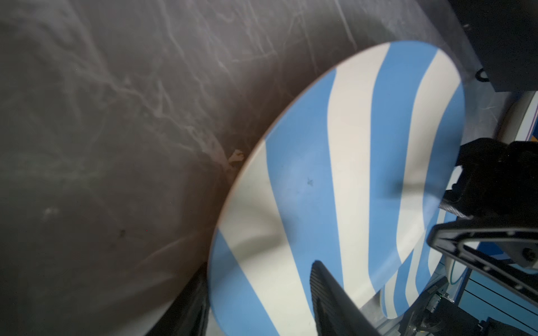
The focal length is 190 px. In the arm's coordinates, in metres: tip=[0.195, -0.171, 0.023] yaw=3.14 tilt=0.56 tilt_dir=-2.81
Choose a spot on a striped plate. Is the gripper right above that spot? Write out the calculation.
Striped plate: at (337, 191)
Going straight down, the gripper lands at: (263, 271)
Offset right in the picture ≈ 0.046 m
Offset up in the picture ≈ 0.031 m
Picture right, in the arm's axes = (cos(yaw), sin(yaw)) = (cos(3.14), sin(3.14)) = (-1.000, 0.002)
Picture up, in the arm's axes = (-sin(yaw), cos(yaw)) = (-0.002, -1.000)
Move = offset right · picture right + offset up · picture up = 0.046 · (-1.000, 0.002) + 0.031 · (-0.002, -1.000) = (-0.046, -0.031) m
Target = tip + move = (0.195, -0.171) + (-0.046, -0.031) = (0.149, -0.202) m
Distance to move = √((-0.046)² + (-0.031)²) = 0.055 m
Lined up (within 0.02 m)? 0.055 ≥ 0.02, so no
